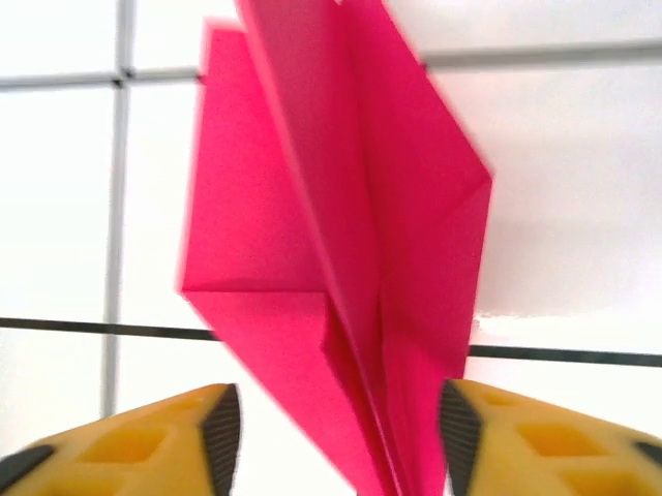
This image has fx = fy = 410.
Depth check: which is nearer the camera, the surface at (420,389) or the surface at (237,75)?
The surface at (420,389) is closer to the camera.
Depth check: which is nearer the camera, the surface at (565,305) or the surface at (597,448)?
The surface at (597,448) is closer to the camera.
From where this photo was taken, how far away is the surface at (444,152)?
Roughly 12.6 cm from the viewpoint.
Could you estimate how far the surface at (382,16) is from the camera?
The depth is 13.3 cm.
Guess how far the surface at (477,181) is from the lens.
Roughly 12.6 cm from the viewpoint.
